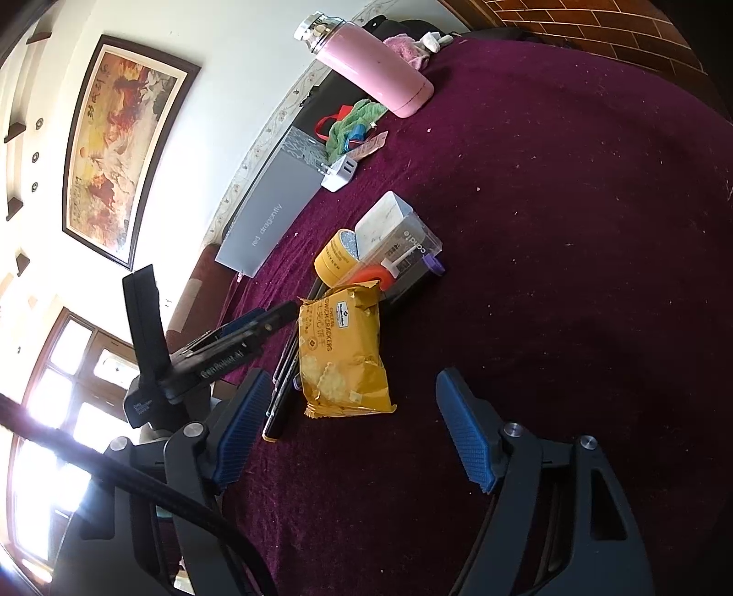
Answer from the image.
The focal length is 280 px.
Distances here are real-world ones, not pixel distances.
Q1. what is distance between the spot at pixel x=157, y=227 and the spot at pixel x=329, y=96
Roughly is fine.
A1. Roughly 63 inches

Q2. Find the real distance, not the image one, between the spot at pixel x=534, y=104 and the spot at pixel x=381, y=433. Roughly is fine.
A2. Roughly 10 inches

Q3. Between the spot at pixel x=322, y=124 and the spot at pixel x=503, y=309, how far is it? Roughly is fine.
A3. Roughly 56 inches

Q4. Is the distance from the camera to the spot at pixel x=381, y=433 smaller than the distance from the camera to the spot at pixel x=322, y=124? (Y/N)
A4. Y

Q5. Tell me the distance from the camera to the spot at pixel x=329, y=96. Roughly is fine.
A5. Roughly 45 inches

Q6. From the camera, how far is the spot at pixel x=534, y=104? Roughly is fine.
A6. Roughly 5 inches

Q7. Could you estimate how far the spot at pixel x=371, y=249 is from the camera? Roughly is fine.
A7. Roughly 7 inches

Q8. Determine whether the spot at pixel x=503, y=309 is located at a distance greater than 10 inches from the camera. (Y/N)
A8. N

